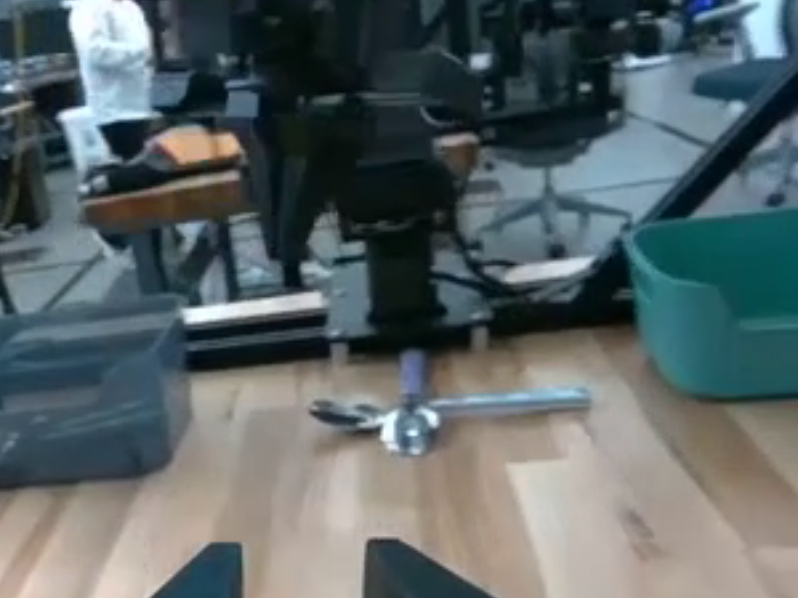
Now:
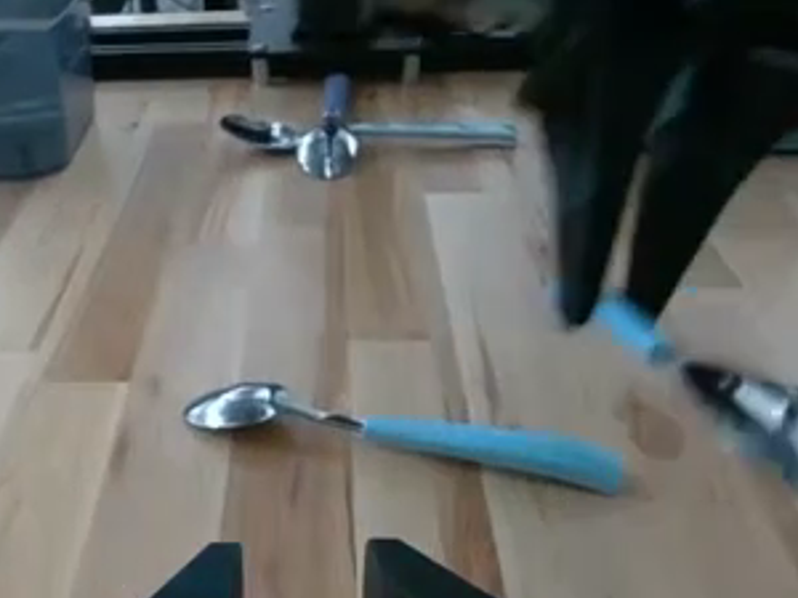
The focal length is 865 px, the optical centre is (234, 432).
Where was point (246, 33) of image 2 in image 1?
[324, 318]
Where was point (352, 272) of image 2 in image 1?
[448, 552]
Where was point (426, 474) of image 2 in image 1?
out of view
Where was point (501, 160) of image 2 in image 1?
[577, 423]
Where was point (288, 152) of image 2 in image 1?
[374, 432]
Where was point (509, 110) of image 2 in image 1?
[579, 371]
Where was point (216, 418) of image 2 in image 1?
out of view
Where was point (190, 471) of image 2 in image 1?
out of view
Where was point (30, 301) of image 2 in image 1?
out of view
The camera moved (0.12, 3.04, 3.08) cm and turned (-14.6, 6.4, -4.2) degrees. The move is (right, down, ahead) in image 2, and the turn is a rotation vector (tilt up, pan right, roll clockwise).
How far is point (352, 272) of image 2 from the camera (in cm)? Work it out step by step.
Same point in image 1: (448, 552)
Lens distortion: small
Without the rotation = (448, 552) rotated by (14.6, -6.4, 4.2) degrees = (346, 342)
Disparity in y = 342 - 272 = 70 px
Pixels from centre = 342 - 432 = -90 px
Depth = (focal length · move down - pixels from centre · move ahead) / disparity = (865 · 3.04 - (-90) · 3.08) / 70 = (2629.6 - (-277.2)) / 70 = 2906.8 / 70 = 41.5 cm
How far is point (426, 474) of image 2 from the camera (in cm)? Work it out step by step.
Same point in image 1: out of view, so can't triangulate
Depth ≈ 30.1 cm
